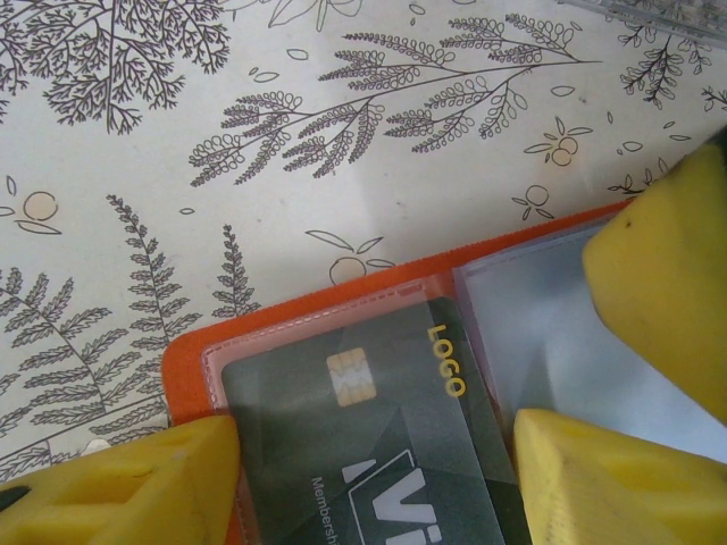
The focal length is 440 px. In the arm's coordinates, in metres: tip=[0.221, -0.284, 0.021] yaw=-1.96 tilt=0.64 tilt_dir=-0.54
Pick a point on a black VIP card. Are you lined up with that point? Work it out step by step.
Black VIP card: pixel (359, 417)
Where the gripper would land if lowered straight down: (375, 435)
Offset right in the picture ~ -0.004 m
Offset up in the picture ~ 0.005 m
Picture right, in the arm's axes = (cos(yaw), sin(yaw)) = (cos(-1.96), sin(-1.96)) = (-0.379, -0.925)
Picture up, in the arm's axes = (-sin(yaw), cos(yaw)) = (0.925, -0.379)
Move = offset right * picture right + offset up * picture up = -0.004 * (-0.379, -0.925) + 0.005 * (0.925, -0.379) = (0.006, 0.002) m
Target = tip + move = (0.221, -0.284) + (0.006, 0.002) = (0.227, -0.282) m
Distance to move = sqrt(0.006**2 + 0.002**2) = 0.006 m
Lined up (within 0.02 m)? 0.006 < 0.02, so yes
